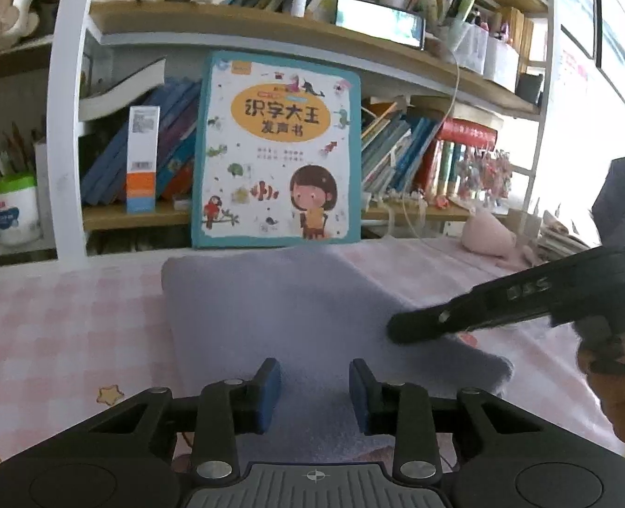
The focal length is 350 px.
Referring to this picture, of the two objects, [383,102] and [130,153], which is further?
[383,102]

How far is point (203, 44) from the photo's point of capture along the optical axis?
46.9 centimetres

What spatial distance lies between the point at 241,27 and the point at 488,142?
62.0 cm

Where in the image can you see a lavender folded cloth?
(289,307)

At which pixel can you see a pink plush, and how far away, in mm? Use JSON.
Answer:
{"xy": [488, 237], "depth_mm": 561}

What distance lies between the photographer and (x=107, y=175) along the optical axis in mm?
444

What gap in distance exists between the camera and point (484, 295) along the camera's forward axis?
0.487 feet

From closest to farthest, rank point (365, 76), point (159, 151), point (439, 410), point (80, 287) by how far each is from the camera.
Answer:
point (439, 410) < point (80, 287) < point (159, 151) < point (365, 76)

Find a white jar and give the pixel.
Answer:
[16,212]

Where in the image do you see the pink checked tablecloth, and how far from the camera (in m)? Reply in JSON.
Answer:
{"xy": [37, 326], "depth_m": 0.242}

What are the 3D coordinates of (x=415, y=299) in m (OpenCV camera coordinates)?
(0.118, 0.051, 0.384)

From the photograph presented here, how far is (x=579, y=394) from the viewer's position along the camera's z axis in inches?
9.17

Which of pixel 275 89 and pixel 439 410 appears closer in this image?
pixel 439 410

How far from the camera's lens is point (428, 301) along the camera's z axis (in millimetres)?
381

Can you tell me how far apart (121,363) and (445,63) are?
63.8cm

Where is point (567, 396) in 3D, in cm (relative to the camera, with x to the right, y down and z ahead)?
(23.2, 12.3, 23.3)

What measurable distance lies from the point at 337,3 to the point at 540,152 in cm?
58.6

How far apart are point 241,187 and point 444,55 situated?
42.1 centimetres

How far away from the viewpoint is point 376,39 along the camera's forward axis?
18.22 inches

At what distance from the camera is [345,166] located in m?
0.51

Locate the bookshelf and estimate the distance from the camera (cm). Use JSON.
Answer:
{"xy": [242, 32], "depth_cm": 45.8}

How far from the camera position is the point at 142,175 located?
1.372ft
